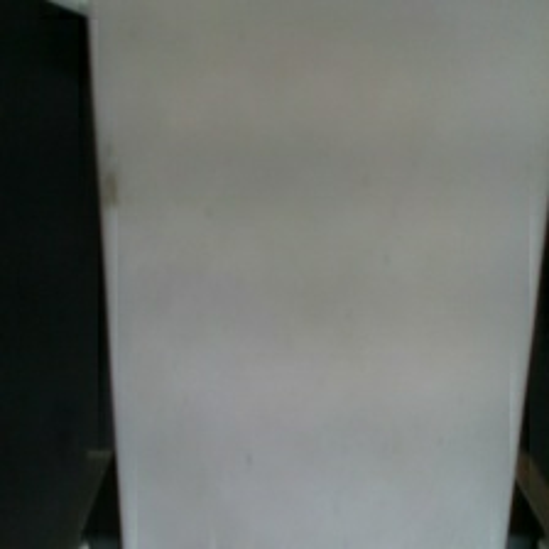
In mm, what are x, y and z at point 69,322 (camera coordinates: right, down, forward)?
(-114, 16, 213)

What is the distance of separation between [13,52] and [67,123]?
31 mm

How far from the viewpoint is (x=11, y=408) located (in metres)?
0.211

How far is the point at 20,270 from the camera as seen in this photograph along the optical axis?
20.5 cm

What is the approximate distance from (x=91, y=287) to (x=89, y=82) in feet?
0.203

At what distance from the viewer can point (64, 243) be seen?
209 millimetres

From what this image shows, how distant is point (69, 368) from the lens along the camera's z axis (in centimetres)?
21.6

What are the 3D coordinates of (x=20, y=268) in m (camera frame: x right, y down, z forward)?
(-0.136, -0.001, 0.205)

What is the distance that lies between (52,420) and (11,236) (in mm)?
60

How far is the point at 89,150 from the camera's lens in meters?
0.206

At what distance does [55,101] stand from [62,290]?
56 millimetres

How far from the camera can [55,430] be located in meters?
0.218

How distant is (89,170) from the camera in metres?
0.207

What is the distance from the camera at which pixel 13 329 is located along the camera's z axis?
208mm

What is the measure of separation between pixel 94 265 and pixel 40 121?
4.9 cm

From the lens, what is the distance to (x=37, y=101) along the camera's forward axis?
19.9 cm

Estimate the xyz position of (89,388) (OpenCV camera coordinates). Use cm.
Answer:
(-10.7, 3.8, 21.9)

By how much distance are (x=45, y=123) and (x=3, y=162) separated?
0.077ft
